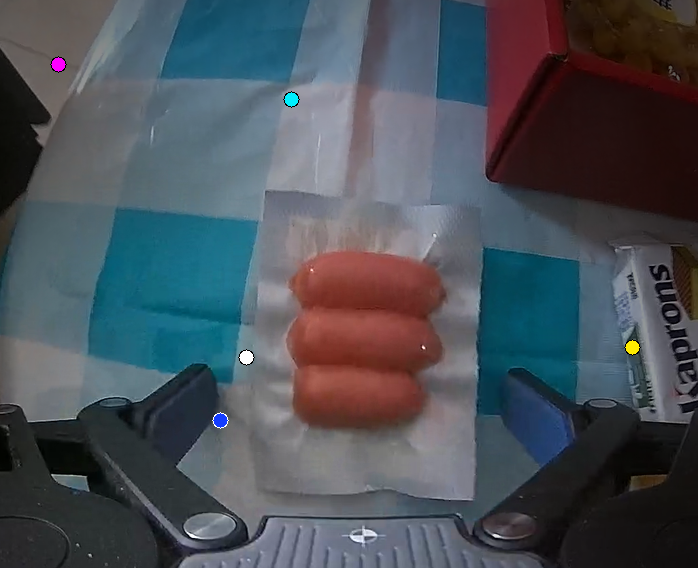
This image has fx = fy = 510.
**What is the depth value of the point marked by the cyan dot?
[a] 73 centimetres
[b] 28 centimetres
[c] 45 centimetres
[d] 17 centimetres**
d

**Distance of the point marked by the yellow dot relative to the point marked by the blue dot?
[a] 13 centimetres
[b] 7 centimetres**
a

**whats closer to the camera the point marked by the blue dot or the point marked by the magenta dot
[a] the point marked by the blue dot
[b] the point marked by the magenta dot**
a

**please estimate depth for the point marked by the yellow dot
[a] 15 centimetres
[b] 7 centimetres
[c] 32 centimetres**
a

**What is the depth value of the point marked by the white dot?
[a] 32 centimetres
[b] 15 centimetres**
b

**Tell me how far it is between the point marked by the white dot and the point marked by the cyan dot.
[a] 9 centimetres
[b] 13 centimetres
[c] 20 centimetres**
a

